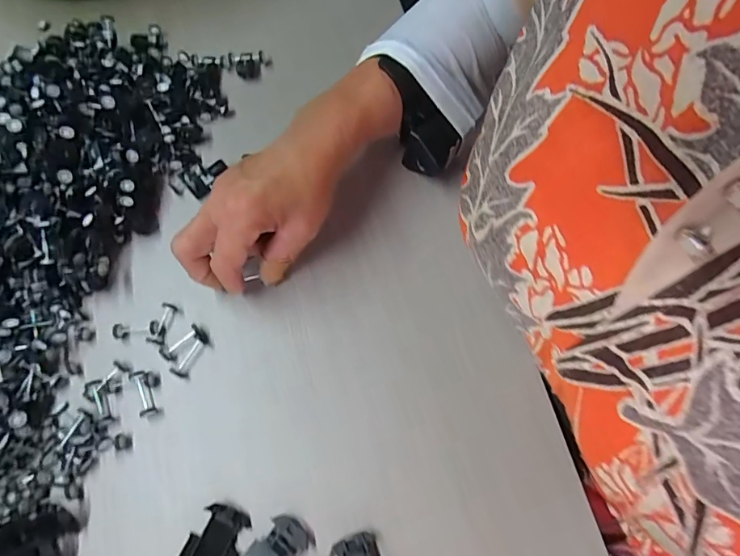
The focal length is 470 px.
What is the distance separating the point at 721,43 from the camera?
156 mm

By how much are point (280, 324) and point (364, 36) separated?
997 millimetres

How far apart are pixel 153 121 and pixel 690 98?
39.3cm

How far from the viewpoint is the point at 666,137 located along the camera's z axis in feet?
0.566

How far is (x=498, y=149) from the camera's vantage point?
0.826 ft

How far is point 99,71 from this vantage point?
406mm

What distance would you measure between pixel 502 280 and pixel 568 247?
0.052 metres

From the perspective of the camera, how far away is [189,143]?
0.401 meters

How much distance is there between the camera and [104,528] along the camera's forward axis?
11.61 inches

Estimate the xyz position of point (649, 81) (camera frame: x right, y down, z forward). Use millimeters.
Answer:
(105, -74, 178)

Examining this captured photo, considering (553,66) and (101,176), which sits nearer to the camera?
(553,66)

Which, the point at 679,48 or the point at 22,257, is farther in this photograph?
the point at 22,257

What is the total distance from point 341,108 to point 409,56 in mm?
59

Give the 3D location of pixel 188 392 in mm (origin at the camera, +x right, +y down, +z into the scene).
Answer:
(-125, 79, 327)

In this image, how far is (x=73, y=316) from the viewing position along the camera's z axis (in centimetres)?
34.4

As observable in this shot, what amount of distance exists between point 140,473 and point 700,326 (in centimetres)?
31.7

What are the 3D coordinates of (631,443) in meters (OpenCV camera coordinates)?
(0.115, 0.073, 0.208)

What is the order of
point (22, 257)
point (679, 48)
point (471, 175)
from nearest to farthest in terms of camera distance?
1. point (679, 48)
2. point (471, 175)
3. point (22, 257)

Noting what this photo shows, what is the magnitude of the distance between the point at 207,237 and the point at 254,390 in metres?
0.111

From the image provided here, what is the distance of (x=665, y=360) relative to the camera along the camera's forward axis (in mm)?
188

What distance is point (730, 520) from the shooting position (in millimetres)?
183

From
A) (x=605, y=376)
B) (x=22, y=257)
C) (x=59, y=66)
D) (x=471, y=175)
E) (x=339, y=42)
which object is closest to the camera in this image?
(x=605, y=376)

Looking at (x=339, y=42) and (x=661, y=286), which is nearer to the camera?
(x=661, y=286)
